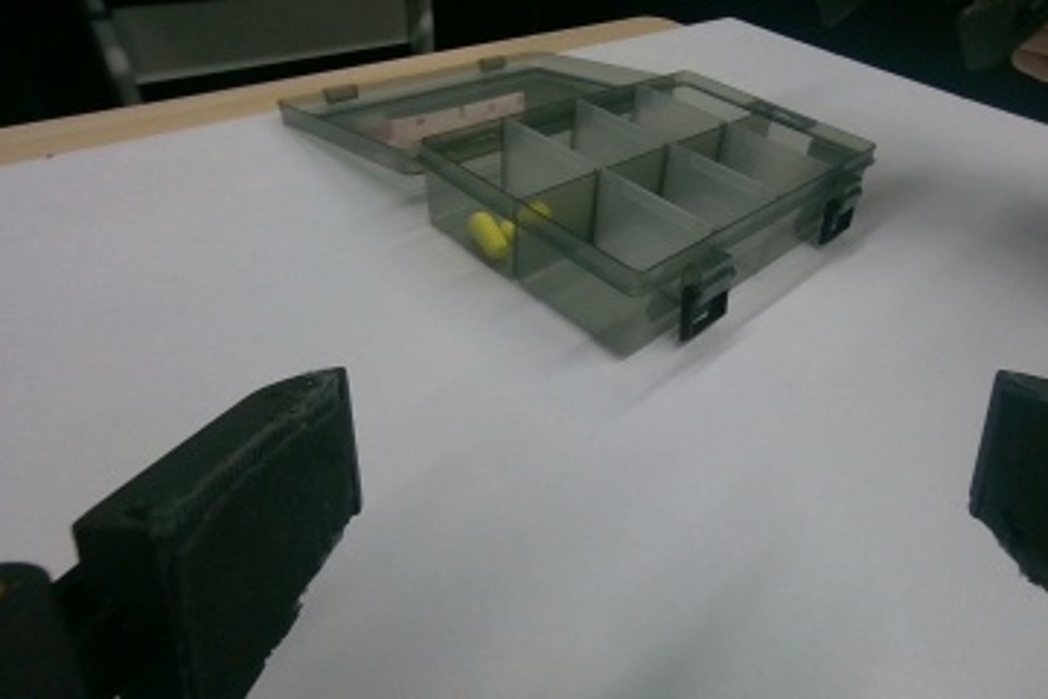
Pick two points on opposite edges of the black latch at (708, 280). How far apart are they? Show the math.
Real span ≈ 3.0 cm
Endpoints: (705, 326), (710, 253)
Span in pixels = √((710 - 705)² + (326 - 253)²) = 73 px
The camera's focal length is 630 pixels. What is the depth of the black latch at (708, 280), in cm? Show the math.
Distance = focal length · real span / span in pixels = 630 · 3.0 / 73 = 25.9 cm
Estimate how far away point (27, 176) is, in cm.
29.3
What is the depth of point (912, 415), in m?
0.243
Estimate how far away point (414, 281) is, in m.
0.269
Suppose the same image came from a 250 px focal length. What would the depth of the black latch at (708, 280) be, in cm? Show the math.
Distance = focal length · real span / span in pixels = 250 · 3.0 / 73 = 10.3 cm
